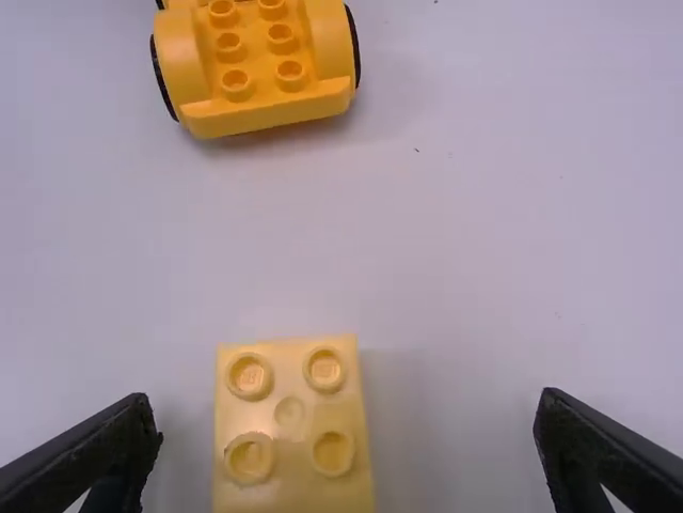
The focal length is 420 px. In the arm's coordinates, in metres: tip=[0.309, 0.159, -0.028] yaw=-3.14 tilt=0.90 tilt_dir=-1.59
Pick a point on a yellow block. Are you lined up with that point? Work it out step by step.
Yellow block: pixel (290, 448)
Spot straight below the gripper: (345, 415)
Error right in the picture ≈ -0.011 m
Error up in the picture ≈ -0.007 m
Picture right, in the arm's axes = (cos(yaw), sin(yaw)) = (cos(-3.14), sin(-3.14)) = (-1.000, -0.002)
Picture up, in the arm's axes = (-sin(yaw), cos(yaw)) = (0.002, -1.000)
Move = error right * picture right + error up * picture up = -0.011 * (-1.000, -0.002) + (-0.007) * (0.002, -1.000) = (0.011, 0.007) m
Goal = tip + move = (0.309, 0.159) + (0.011, 0.007) = (0.320, 0.166) m
Length of the move = sqrt(0.011^2 + 0.007^2) = 0.013 m
Lined up (within 0.02 m)? 0.013 < 0.02, so yes
